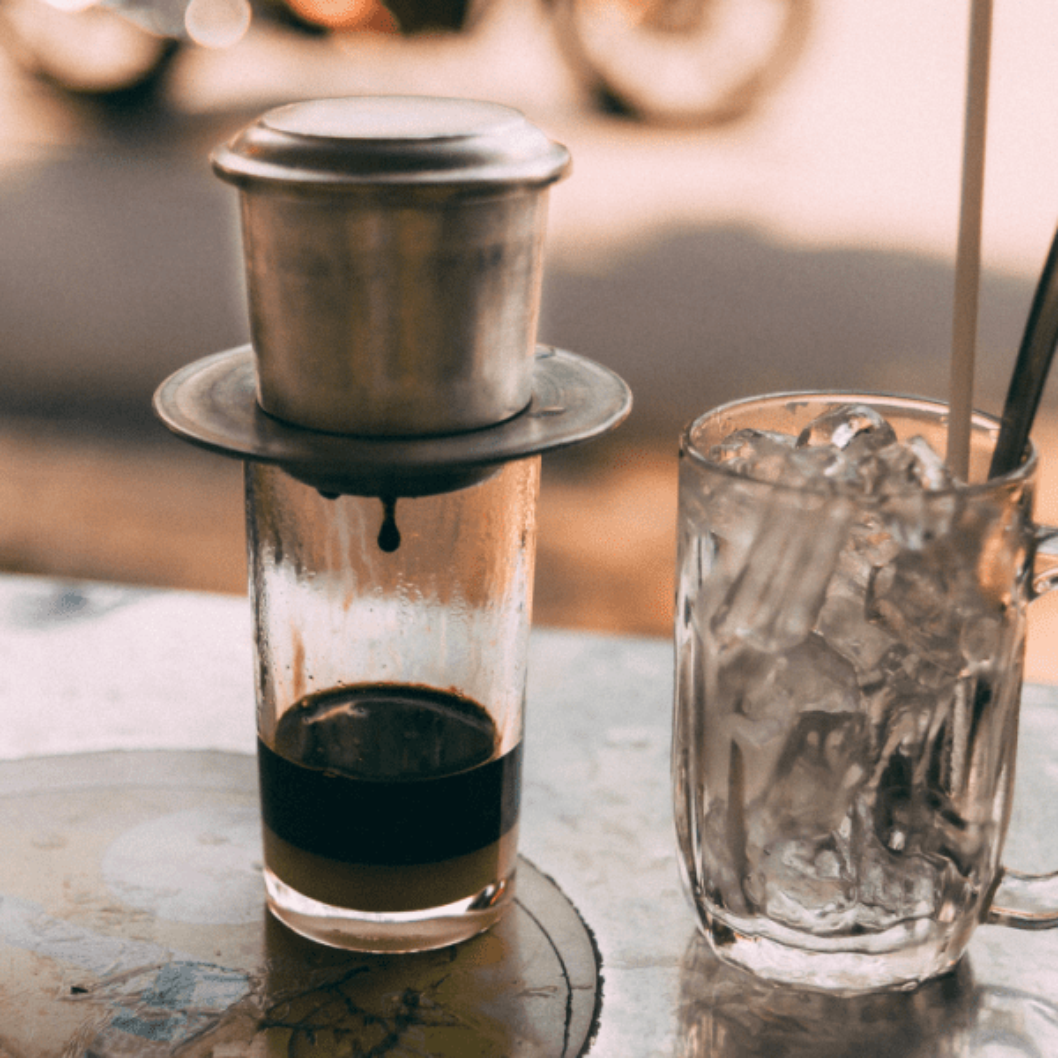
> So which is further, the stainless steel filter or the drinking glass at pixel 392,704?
the drinking glass
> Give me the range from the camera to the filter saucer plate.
14.9 inches
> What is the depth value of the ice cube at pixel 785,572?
15.6 inches
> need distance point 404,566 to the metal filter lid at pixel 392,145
3.8 inches
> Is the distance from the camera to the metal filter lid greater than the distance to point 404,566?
no
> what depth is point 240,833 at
18.9 inches
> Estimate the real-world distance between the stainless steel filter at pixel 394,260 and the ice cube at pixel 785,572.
3.7 inches
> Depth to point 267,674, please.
17.3 inches
